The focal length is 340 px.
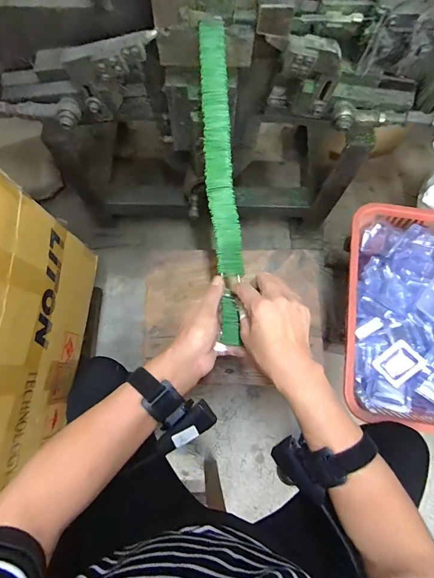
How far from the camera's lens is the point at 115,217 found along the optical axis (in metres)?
1.097

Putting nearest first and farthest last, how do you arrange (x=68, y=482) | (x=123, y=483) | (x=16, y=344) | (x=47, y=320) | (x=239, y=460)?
1. (x=68, y=482)
2. (x=123, y=483)
3. (x=16, y=344)
4. (x=47, y=320)
5. (x=239, y=460)

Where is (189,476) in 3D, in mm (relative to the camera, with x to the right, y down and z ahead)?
(-83, 550, 981)

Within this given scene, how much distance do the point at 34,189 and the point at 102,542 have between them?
0.984 m

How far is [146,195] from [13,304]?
0.681 metres

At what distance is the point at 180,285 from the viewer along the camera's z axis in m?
0.636

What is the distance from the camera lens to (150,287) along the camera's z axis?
2.063 ft

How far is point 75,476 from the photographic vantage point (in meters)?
0.309

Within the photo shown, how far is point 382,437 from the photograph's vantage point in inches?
28.28

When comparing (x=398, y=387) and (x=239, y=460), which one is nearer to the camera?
(x=398, y=387)

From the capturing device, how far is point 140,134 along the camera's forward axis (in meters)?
1.275

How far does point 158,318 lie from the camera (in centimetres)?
62.9

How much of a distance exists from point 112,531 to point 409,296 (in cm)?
72.2

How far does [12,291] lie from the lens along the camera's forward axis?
0.515 m

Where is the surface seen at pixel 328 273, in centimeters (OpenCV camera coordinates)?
(37.9, -5.2, 114.8)

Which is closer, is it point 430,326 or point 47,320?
point 47,320

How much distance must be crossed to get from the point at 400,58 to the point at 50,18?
1.836 ft

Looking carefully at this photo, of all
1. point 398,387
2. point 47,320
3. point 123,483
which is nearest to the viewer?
point 123,483

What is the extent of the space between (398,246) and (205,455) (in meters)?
0.773

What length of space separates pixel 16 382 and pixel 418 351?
830 millimetres

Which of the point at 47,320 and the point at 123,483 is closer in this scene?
the point at 123,483

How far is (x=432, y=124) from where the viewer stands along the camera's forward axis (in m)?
0.618

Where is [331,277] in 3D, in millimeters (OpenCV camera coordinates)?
(386, -37, 1143)
